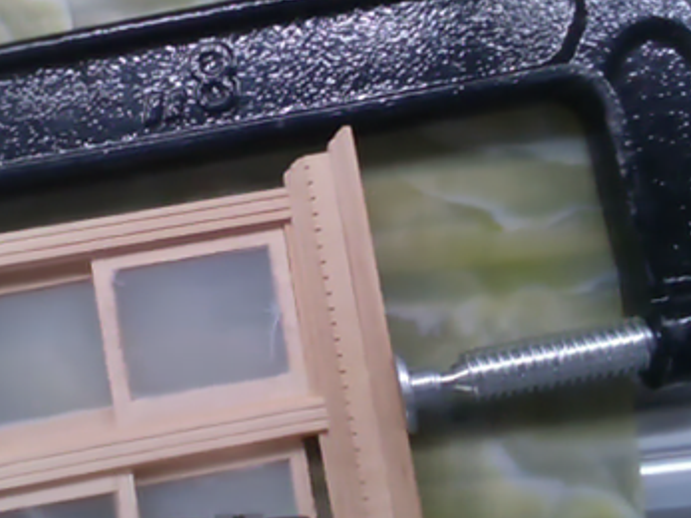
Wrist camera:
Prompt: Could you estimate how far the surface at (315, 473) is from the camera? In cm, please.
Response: Approximately 26.8 cm

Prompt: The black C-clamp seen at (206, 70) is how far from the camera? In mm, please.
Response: Approximately 269 mm

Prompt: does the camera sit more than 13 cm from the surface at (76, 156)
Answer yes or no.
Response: Yes

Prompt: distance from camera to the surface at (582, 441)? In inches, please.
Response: Approximately 11.0 in

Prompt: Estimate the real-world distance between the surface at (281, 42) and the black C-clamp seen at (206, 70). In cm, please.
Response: Approximately 2.4 cm

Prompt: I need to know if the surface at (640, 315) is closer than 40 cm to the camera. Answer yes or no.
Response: Yes

